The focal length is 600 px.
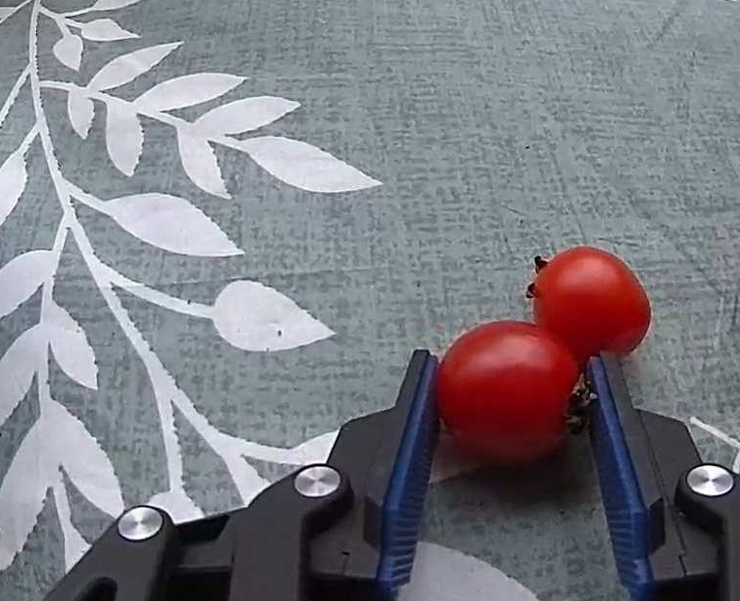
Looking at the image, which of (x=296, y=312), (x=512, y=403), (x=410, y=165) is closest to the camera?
(x=512, y=403)

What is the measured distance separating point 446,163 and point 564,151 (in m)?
0.038

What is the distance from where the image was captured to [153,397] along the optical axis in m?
0.132

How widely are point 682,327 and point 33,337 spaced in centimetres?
17.0

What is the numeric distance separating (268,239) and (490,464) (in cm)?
7.9

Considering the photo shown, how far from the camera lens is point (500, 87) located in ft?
0.618

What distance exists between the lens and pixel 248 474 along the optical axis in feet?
0.402

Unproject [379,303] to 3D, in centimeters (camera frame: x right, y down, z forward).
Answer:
(0.2, 0.1, 14.6)

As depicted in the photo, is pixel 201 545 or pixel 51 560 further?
pixel 51 560

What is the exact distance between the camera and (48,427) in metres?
0.127

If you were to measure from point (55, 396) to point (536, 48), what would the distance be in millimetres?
194

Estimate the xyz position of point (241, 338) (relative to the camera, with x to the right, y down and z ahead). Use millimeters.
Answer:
(-31, 9, 140)

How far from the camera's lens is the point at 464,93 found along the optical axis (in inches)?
7.33

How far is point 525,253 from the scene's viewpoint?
15.3cm

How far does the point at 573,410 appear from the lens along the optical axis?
4.30 inches

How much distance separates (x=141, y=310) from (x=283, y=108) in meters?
0.080

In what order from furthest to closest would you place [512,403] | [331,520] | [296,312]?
[296,312]
[512,403]
[331,520]

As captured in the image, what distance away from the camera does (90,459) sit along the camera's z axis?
12.3 centimetres

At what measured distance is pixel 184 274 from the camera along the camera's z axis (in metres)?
0.150

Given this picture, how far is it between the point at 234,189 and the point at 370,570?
0.118m

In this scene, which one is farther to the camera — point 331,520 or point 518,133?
point 518,133

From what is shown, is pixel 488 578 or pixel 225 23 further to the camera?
pixel 225 23

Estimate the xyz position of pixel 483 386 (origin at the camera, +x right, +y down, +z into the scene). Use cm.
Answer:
(2.1, 1.6, 10.9)
